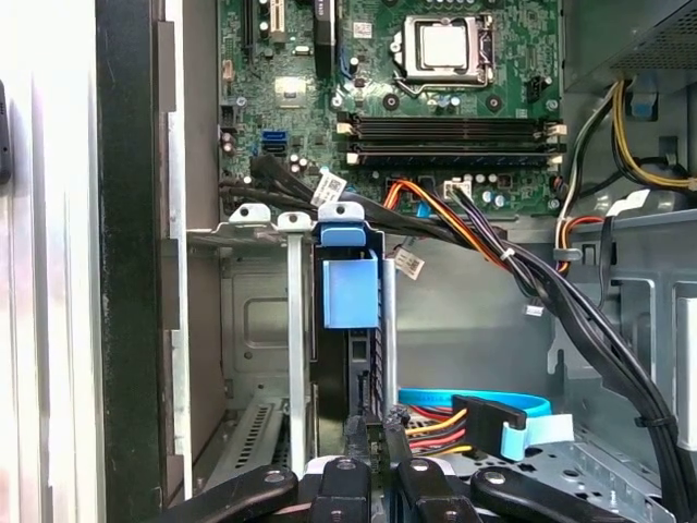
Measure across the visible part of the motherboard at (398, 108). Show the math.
Physical size ≈ 24.3 cm
Edge pixels: (220, 108), (559, 108)
Size in pixels = 559 − 220 = 339 px
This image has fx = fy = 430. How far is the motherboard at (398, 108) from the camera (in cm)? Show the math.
Distance from the camera = focal length × physical size ÷ size in pixels = 430 × 24.3 ÷ 339 = 30.8 cm
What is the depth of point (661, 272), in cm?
22.4
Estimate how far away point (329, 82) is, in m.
0.304
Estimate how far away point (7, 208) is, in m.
0.307
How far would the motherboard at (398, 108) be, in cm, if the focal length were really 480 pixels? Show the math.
Distance from the camera = focal length × physical size ÷ size in pixels = 480 × 24.3 ÷ 339 = 34.4 cm
